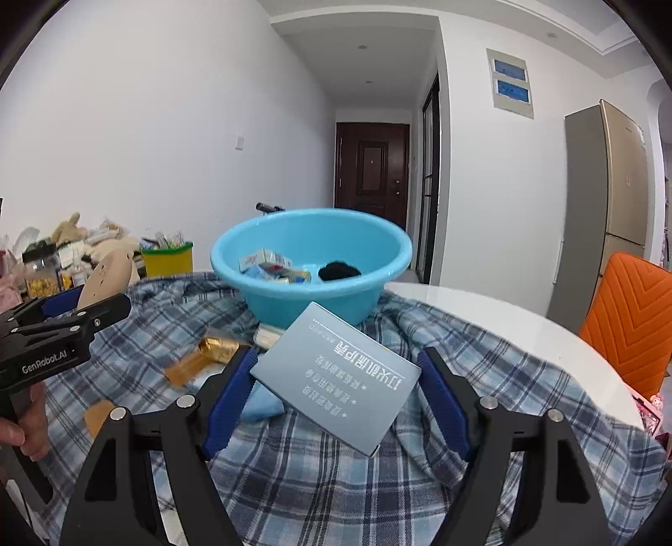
| distance from the point at (145,229) to the point at (380,456) (m) | 1.04 |
| deeper object, the point at (526,208) vs the point at (144,176) | point at (526,208) |
| the point at (326,99) or the point at (352,182) nearer camera | point at (326,99) |
| the point at (395,77) depth from viewpoint (m) | 2.30 |
| lens-to-point at (145,229) distance (m) | 0.78 |
| Euclidean distance the point at (395,77) to the point at (144,176) (m) | 2.95 |
| the point at (352,182) / the point at (326,99) distance (m) | 1.48 |
